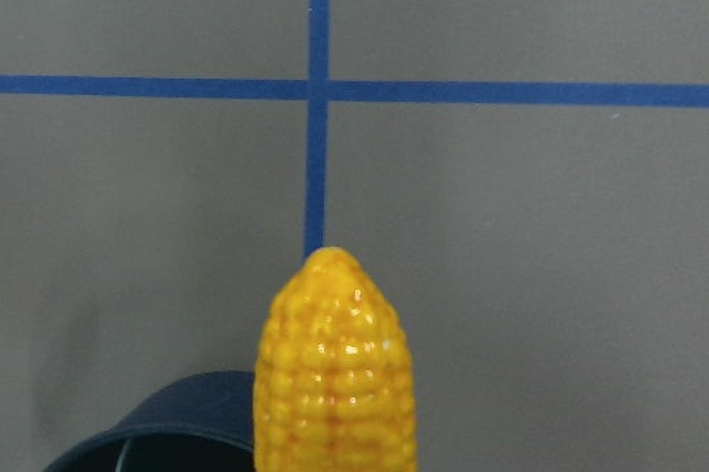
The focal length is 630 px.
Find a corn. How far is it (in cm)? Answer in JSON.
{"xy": [334, 375], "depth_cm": 12.6}
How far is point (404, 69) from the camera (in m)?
0.296
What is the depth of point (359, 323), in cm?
13.0
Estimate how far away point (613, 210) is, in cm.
28.0
